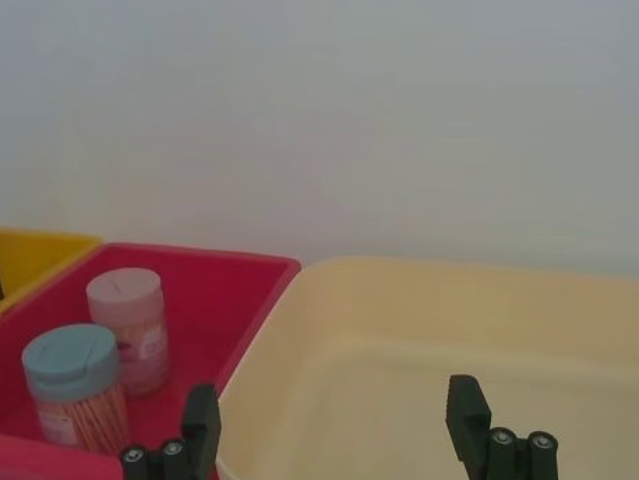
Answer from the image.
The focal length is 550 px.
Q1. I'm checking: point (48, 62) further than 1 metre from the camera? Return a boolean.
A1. False

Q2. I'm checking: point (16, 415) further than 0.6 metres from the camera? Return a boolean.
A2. False

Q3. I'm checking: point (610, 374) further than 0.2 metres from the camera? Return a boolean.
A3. True

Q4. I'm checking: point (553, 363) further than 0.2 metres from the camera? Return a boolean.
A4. True

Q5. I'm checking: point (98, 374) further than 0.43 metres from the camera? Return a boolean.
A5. False

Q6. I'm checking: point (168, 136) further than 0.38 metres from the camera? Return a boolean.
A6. True

